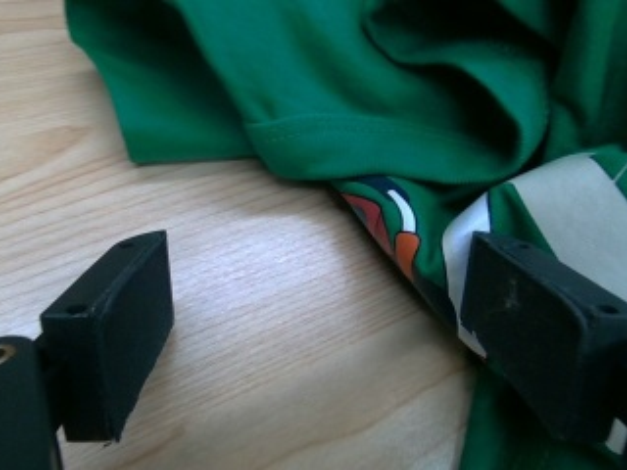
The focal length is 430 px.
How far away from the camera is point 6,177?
0.115 metres

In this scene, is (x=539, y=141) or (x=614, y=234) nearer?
(x=614, y=234)

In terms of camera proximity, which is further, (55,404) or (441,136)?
(441,136)

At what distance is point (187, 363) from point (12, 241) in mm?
57

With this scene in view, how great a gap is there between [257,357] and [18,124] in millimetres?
103

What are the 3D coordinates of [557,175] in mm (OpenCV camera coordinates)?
(51, -13, 94)

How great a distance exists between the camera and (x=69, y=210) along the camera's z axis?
114 millimetres

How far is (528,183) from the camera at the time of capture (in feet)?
0.291

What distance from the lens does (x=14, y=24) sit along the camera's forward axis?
0.143 m

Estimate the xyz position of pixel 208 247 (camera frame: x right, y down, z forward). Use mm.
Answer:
(-30, 4, 119)

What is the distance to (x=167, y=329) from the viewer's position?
94mm

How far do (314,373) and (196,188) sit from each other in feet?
0.210

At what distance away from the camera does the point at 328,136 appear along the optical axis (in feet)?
0.393

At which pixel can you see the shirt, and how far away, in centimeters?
(371,89), 12.3 centimeters

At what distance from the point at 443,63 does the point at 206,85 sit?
67 mm

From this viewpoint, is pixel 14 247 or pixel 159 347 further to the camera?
pixel 14 247

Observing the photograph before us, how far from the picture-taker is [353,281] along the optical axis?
0.411 ft

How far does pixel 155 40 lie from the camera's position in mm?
125
